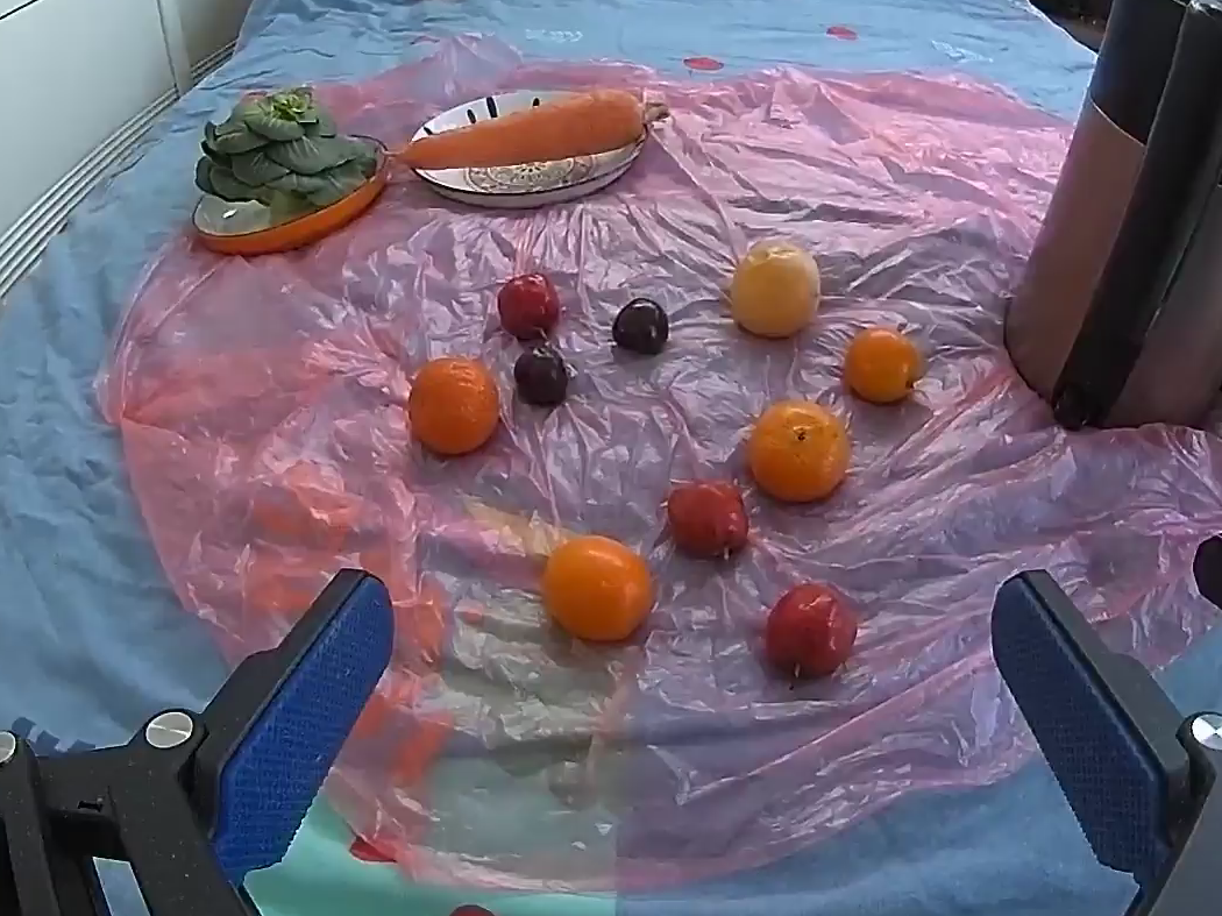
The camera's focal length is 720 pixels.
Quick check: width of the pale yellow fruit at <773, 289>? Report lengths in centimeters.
That'd be about 4.9 cm.

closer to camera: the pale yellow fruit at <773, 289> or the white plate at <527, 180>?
The pale yellow fruit is the nearer one.

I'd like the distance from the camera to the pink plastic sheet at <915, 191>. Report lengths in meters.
0.485 m.

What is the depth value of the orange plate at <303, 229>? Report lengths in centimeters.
Roughly 44.8 cm from the viewpoint.

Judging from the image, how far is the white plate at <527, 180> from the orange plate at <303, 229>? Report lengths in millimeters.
Straight line: 169 mm.

